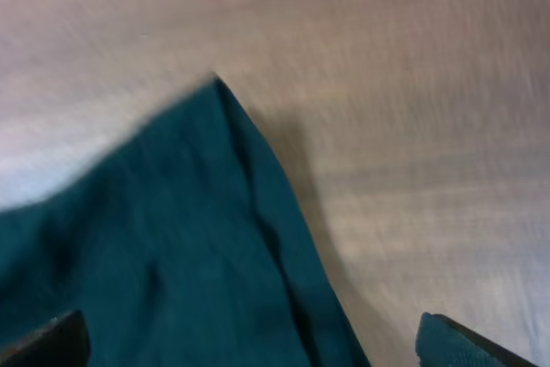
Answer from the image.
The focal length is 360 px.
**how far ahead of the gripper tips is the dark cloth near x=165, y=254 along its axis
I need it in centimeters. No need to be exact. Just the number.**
11

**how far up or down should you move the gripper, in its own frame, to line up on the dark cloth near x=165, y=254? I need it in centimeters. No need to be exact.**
5 down

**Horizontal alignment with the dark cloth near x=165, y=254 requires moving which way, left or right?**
left

